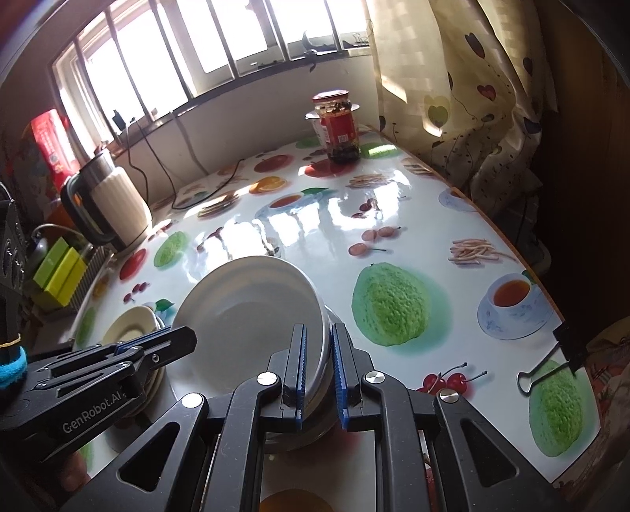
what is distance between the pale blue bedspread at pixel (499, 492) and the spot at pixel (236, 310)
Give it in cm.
Not in frame.
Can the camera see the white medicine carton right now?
No.
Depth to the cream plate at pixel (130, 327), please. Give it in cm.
24.5 centimetres.
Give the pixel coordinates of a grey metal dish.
(315, 418)
